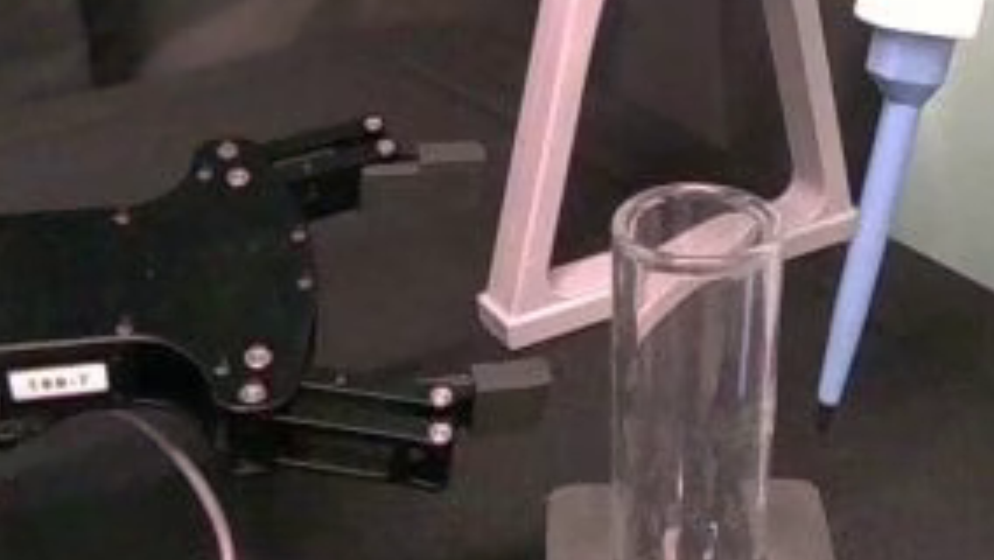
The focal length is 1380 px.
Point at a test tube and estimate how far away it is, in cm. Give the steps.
Location: (715, 295)
Edge pixels: (614, 495), (764, 494)
Span in the image = √((764 − 614)² + (495 − 494)²) = 150 px
Real span ≈ 1.5 cm
Distance = focal length × real span / span in the image = 1380 × 1.5 / 150 = 13.8 cm
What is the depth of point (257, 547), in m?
0.401
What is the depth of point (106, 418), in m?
0.457
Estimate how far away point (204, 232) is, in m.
0.335
